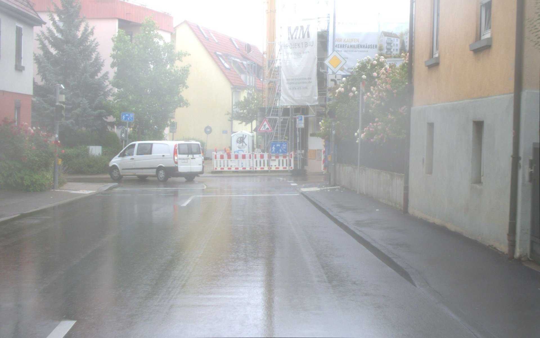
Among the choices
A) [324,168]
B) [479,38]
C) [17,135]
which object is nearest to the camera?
[479,38]

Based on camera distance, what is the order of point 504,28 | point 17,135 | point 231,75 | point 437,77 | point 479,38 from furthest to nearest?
point 231,75 → point 17,135 → point 437,77 → point 479,38 → point 504,28

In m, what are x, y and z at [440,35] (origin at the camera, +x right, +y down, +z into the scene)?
(3.18, -2.38, 17.81)

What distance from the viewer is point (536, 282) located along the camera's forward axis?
10.2 meters

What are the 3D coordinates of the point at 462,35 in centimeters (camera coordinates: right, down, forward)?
(316, -209, 1565)

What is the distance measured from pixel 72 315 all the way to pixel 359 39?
41258 mm

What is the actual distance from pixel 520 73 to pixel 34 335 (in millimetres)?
7262

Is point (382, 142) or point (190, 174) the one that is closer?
point (382, 142)

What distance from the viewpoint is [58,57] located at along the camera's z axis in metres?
54.8

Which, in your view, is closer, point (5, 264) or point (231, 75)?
point (5, 264)

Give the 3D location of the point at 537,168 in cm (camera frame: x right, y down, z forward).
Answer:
(322, 4, 1154)

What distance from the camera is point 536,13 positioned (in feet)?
37.8

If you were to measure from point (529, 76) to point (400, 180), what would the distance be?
33.7 feet

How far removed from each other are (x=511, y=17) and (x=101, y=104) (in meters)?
43.9

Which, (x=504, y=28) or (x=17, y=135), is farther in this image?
(x=17, y=135)

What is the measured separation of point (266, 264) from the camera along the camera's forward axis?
50991mm

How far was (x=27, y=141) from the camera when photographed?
3189 centimetres

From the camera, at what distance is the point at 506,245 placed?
12542mm

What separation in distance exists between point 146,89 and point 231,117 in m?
22.1

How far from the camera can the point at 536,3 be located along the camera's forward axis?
11613 mm

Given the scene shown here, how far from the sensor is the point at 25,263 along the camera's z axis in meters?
31.8

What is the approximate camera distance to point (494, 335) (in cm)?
782

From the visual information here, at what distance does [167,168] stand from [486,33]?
101 ft
